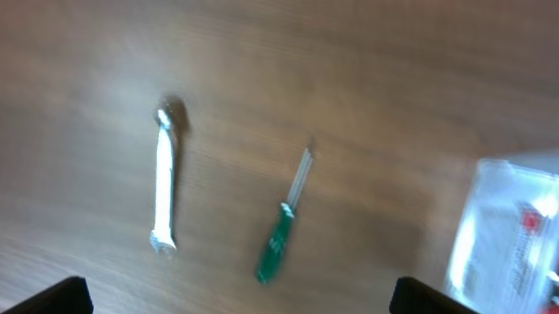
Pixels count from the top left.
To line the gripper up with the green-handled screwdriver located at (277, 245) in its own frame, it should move 0.03 meters to the right and 0.11 meters down.
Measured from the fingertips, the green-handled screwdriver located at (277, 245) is 0.19 meters away.
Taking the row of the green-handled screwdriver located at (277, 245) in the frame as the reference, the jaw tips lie below it.
